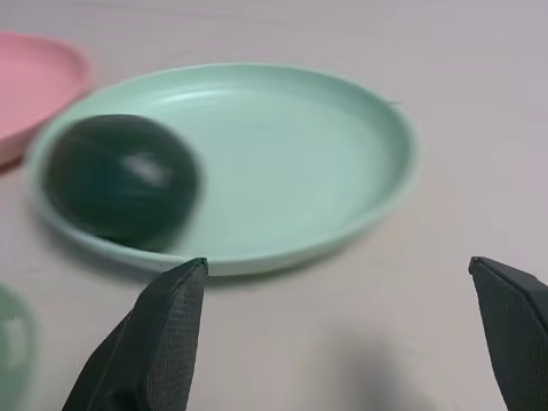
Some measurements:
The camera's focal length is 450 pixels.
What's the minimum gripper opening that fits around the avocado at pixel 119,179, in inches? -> 2.2 inches
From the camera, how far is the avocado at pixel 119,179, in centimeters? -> 16.2 centimeters
